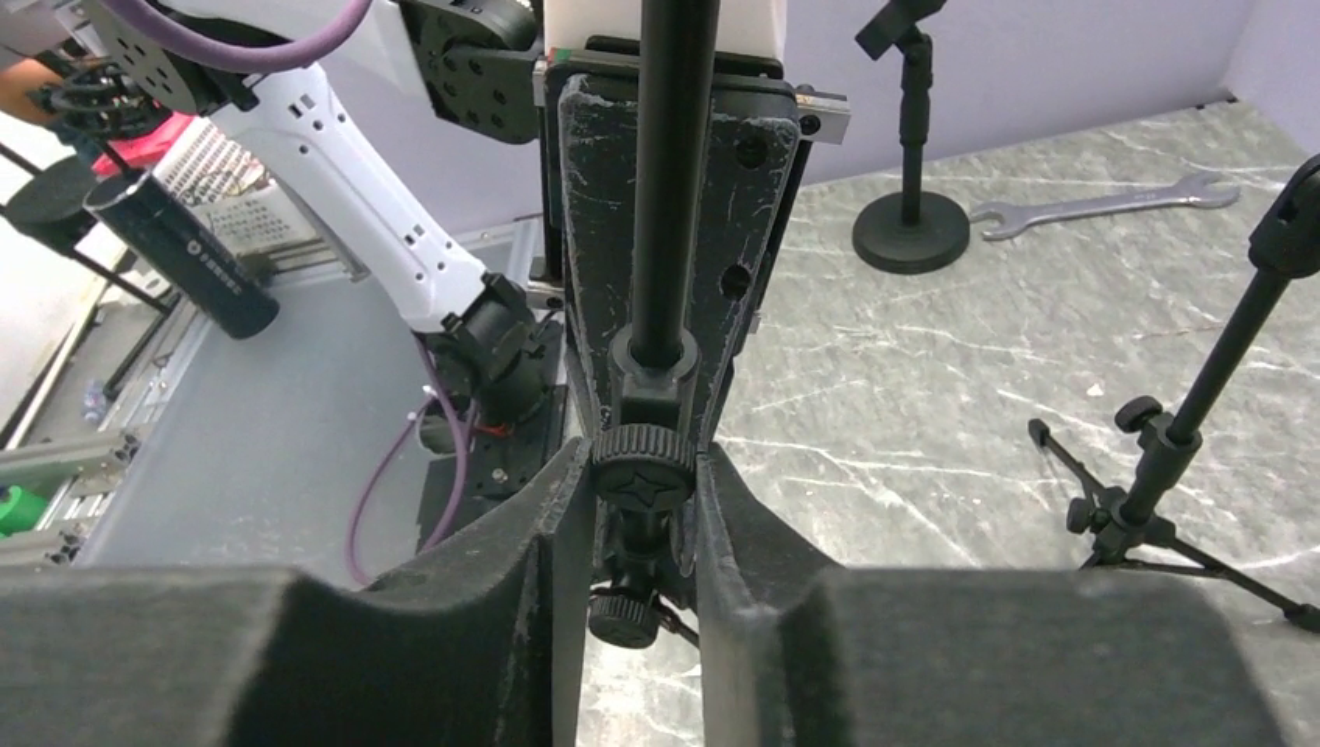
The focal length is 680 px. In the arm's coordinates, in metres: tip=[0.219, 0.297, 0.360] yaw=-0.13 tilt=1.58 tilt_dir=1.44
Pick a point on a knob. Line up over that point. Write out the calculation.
Knob: pixel (642, 464)
Spot straight below the gripper: (646, 455)
Error right in the picture ≈ 0.002 m
Error up in the picture ≈ -0.011 m
Picture right, in the arm's axes = (cos(yaw), sin(yaw)) = (cos(-0.13), sin(-0.13)) = (0.992, -0.130)
Picture up, in the arm's axes = (-sin(yaw), cos(yaw)) = (0.130, 0.992)
Move = error right × picture right + error up × picture up = 0.002 × (0.992, -0.130) + (-0.011) × (0.130, 0.992) = (0.001, -0.011) m
New position = tip + move = (0.219, 0.297) + (0.001, -0.011) = (0.220, 0.286) m
Distance to move = √(0.001² + (-0.011)²) = 0.011 m
Lined up before moving (within 0.02 m)? 0.011 < 0.02, so yes
